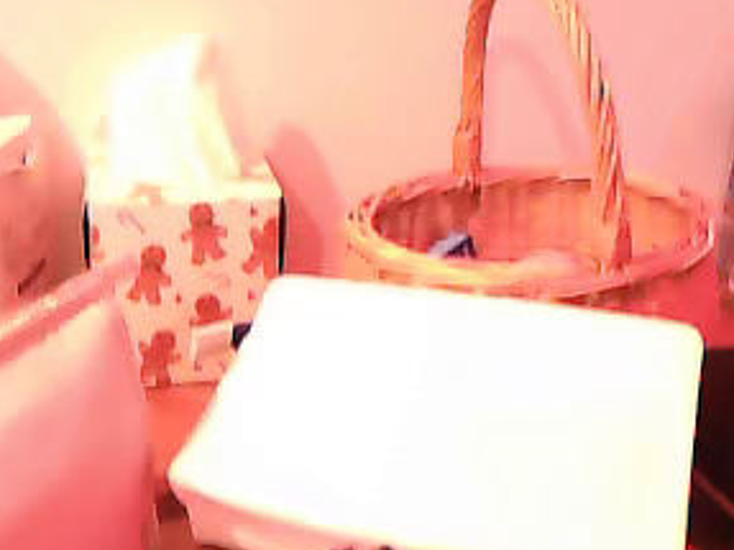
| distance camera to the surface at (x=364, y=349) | 56.5 centimeters |
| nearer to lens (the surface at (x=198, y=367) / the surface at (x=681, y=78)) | The surface at (x=198, y=367) |
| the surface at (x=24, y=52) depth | 70.3 centimeters |
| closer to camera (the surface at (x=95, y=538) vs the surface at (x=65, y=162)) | The surface at (x=95, y=538) |
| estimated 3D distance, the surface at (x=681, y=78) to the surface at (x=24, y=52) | 44.7 centimeters |
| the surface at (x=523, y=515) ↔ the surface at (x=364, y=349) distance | 12.5 centimeters |
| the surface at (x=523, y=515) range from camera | 48.2 centimeters |
